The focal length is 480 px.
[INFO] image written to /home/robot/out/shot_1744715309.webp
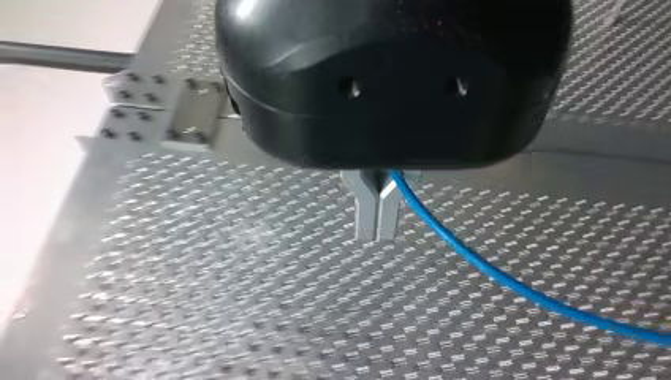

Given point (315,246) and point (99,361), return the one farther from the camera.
Point (315,246) sits farther back.
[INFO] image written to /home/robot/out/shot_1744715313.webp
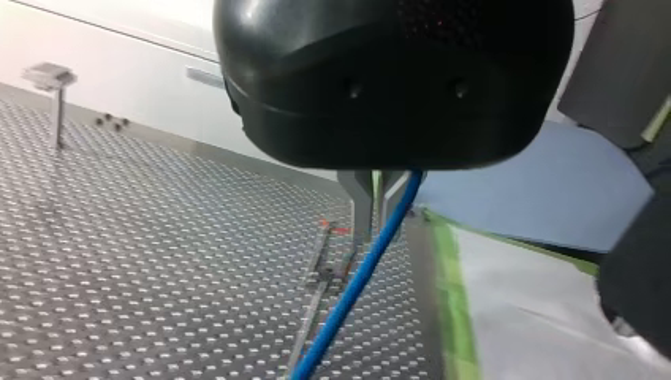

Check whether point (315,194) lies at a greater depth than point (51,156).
yes
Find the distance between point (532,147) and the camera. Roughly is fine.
Approximately 113 centimeters.
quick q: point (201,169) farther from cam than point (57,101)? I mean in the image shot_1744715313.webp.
yes
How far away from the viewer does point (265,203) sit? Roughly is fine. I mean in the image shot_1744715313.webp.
70 centimeters from the camera.
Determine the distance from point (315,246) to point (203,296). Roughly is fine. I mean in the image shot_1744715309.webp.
Approximately 11 centimeters.
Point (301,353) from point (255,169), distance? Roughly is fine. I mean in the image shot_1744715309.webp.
Close to 20 centimeters.
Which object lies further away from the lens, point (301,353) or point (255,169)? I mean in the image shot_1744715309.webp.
Point (255,169).
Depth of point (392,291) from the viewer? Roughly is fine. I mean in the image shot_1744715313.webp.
60 centimeters from the camera.
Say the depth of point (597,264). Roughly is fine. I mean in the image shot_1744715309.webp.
Roughly 46 centimeters from the viewpoint.
